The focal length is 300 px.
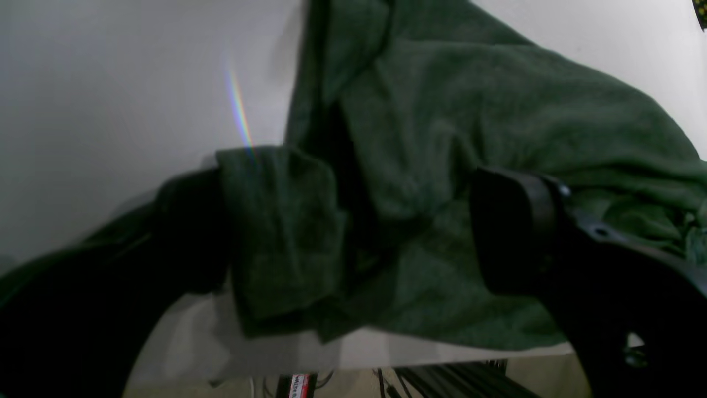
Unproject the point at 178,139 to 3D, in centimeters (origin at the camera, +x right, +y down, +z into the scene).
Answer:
(-6.5, -2.3, 10.7)

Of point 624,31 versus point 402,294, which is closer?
point 402,294

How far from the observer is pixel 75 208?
0.314ft

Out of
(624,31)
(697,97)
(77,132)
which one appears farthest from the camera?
(697,97)

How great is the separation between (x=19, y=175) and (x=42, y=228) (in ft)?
0.056

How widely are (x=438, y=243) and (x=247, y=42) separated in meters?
0.111

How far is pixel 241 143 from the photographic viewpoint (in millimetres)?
116

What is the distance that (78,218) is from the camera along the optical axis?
9.6 cm

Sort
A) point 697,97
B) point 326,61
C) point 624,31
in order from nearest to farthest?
point 326,61, point 624,31, point 697,97

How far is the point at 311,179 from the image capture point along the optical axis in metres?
0.102

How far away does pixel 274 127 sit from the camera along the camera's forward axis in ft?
0.394

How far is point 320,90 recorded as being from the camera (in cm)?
11.6

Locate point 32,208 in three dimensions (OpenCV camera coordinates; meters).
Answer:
(-0.101, 0.002, 0.091)

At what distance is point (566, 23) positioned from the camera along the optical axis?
199 mm

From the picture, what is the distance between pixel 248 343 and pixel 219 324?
14mm

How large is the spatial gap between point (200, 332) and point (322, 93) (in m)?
0.102

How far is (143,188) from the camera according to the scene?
0.103 m

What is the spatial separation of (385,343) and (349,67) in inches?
4.39

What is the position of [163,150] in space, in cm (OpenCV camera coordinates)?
(-6.9, -1.8, 10.6)

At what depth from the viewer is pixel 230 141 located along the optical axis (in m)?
0.115

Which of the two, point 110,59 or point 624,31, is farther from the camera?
point 624,31

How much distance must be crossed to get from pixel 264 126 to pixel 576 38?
223mm
